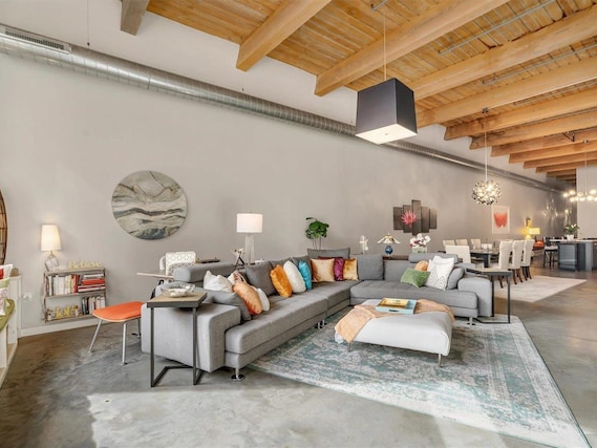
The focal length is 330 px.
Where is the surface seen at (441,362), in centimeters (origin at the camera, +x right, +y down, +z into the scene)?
(135, 131, 315)

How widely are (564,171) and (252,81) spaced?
16109mm

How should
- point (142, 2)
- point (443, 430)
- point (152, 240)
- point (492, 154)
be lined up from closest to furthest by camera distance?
point (443, 430)
point (142, 2)
point (152, 240)
point (492, 154)

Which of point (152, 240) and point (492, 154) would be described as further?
point (492, 154)

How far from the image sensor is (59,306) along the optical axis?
14.0 feet

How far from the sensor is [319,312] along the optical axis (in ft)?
13.7

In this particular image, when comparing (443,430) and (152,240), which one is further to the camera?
(152,240)

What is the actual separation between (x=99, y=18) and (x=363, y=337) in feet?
17.0

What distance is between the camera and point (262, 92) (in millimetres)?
6052

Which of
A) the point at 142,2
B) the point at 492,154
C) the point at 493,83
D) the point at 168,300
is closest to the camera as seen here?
the point at 168,300

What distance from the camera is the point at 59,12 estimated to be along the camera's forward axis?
13.5ft

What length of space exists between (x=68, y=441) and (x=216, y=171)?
417cm

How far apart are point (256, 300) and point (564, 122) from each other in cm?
950

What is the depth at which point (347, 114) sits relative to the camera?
24.8 ft

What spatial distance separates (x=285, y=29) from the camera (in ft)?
14.3

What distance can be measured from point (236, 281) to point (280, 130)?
12.5 ft

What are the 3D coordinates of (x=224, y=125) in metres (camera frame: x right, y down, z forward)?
(-1.27, -1.68, 5.65)

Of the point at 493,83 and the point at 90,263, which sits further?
the point at 493,83

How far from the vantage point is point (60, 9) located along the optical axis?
4.13m

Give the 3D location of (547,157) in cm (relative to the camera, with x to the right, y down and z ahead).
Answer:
(909, -242, 1218)

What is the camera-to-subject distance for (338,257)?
563 centimetres

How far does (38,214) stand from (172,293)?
261cm

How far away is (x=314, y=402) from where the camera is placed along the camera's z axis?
8.09 ft
